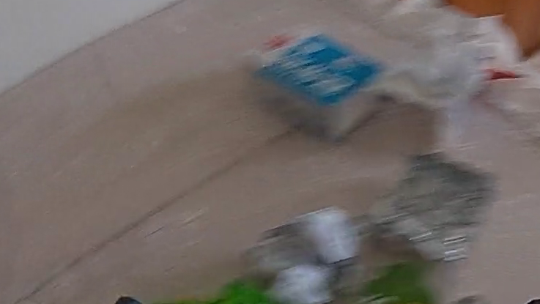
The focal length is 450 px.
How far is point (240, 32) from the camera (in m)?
0.475
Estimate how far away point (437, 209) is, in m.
0.326
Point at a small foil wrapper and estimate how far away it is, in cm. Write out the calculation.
Pixel: (434, 212)
Edge pixels: (411, 249), (453, 162)
Span in the image = sqrt((453 - 411)^2 + (249 - 162)^2) = 97 px
Physical span ≈ 6.8 cm
Distance = focal length * physical span / span in the image = 450 * 6.8 / 97 = 31.5 cm
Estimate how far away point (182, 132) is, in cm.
37.7
